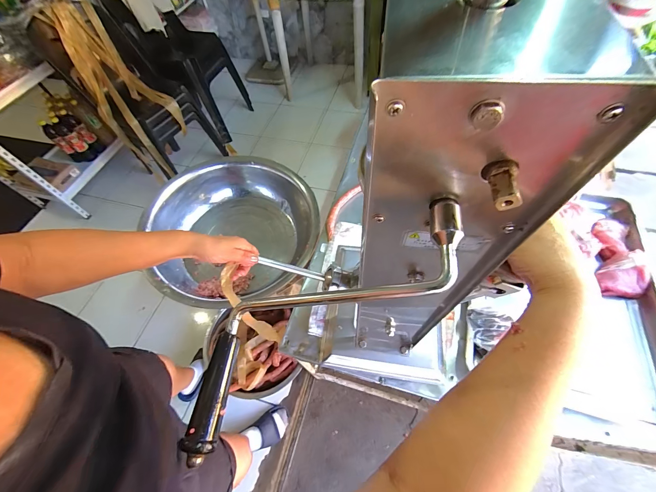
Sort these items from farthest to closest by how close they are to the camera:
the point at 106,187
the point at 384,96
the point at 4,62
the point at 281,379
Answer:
1. the point at 106,187
2. the point at 4,62
3. the point at 281,379
4. the point at 384,96

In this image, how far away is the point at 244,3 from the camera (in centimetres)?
211.2

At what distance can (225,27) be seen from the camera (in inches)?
88.79

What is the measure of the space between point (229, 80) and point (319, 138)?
32.40 inches

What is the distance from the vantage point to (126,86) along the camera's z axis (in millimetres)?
1415

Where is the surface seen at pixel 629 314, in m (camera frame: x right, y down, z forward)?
(0.687, 0.157, 0.643)

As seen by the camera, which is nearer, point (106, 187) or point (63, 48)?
point (63, 48)

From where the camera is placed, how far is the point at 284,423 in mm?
1112

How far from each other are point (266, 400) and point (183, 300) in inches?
23.79

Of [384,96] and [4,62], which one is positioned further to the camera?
[4,62]

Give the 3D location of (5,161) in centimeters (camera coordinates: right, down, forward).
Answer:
(-153.3, -40.0, 134.2)

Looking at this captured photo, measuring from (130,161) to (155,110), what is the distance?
679mm

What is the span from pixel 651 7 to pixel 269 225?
1086 mm

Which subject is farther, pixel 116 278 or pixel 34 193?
pixel 34 193

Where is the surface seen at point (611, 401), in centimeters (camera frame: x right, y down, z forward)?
(55.3, 30.3, 55.1)

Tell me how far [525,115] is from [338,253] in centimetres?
62.7

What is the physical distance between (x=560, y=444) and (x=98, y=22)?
7.221 ft

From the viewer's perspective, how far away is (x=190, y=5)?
2.118 meters

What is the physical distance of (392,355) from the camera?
24.26 inches

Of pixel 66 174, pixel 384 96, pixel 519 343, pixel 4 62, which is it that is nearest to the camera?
pixel 384 96

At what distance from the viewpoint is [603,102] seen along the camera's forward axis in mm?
131

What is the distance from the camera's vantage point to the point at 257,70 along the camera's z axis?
7.461 feet

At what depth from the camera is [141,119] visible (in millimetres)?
1356
